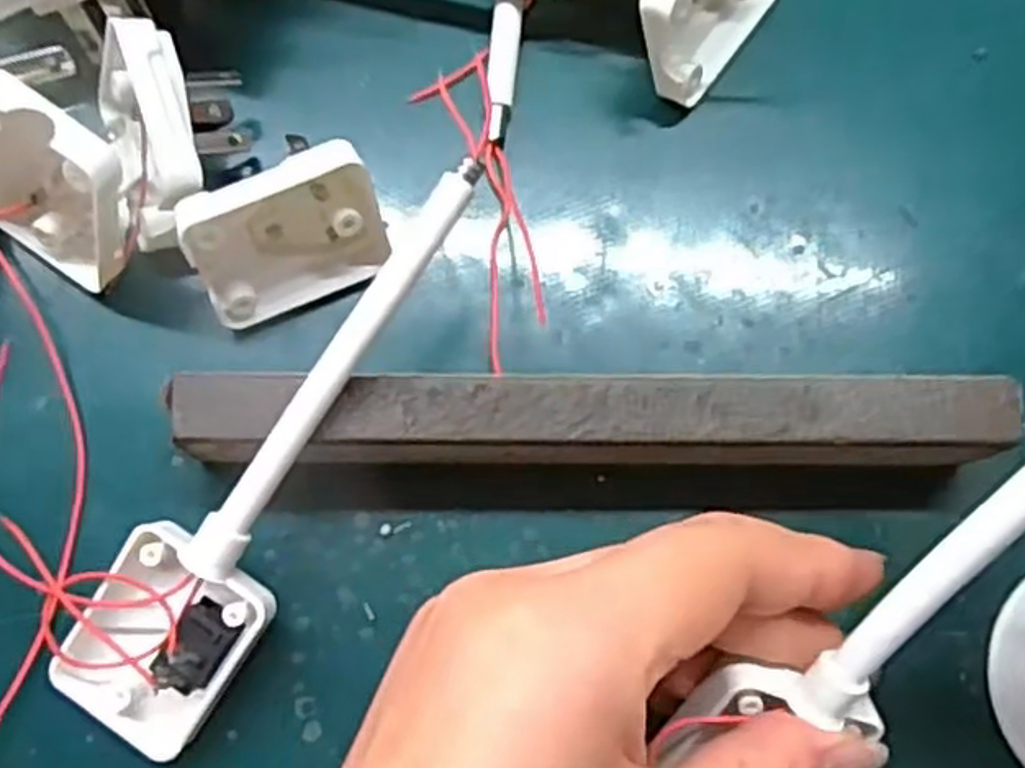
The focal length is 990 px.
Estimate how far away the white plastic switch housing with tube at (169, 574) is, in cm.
22.9
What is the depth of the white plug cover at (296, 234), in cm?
24.9
